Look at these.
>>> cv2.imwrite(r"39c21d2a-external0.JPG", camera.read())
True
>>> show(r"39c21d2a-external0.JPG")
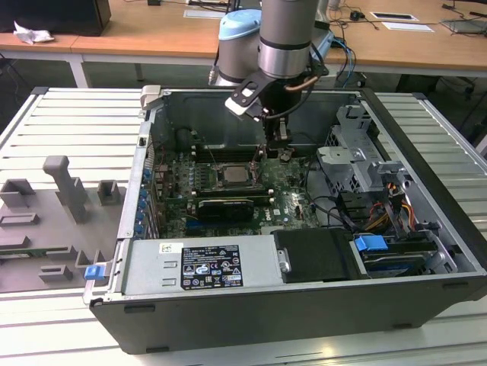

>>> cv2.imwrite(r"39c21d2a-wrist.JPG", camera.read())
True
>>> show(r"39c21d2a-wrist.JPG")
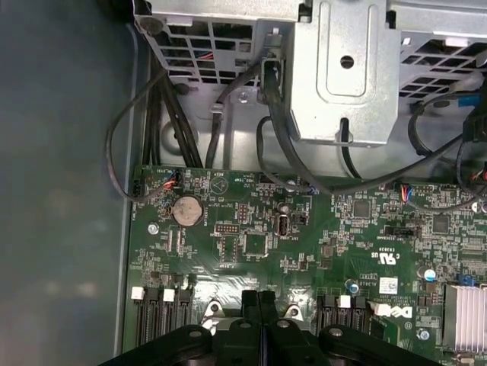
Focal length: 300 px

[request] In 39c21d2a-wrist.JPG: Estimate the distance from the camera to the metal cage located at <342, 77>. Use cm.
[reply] About 13.3 cm.
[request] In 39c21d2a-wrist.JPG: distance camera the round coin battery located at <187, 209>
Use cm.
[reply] Approximately 20.6 cm.
